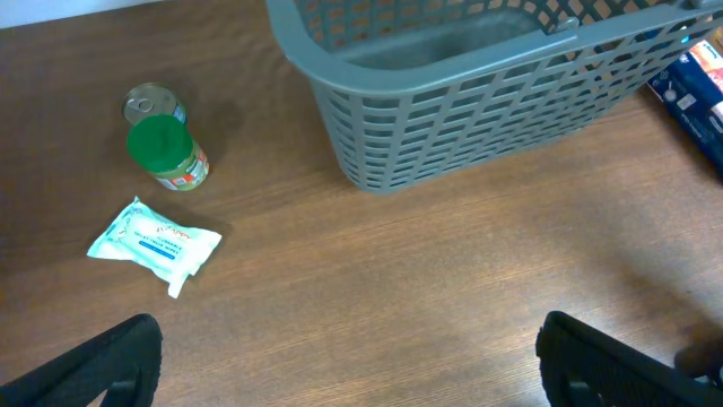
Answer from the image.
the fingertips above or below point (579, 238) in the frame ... below
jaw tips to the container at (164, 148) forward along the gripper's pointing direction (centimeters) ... 32.9
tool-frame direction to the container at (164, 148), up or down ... down
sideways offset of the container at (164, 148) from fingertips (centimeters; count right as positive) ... -22.6
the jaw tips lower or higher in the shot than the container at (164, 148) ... lower
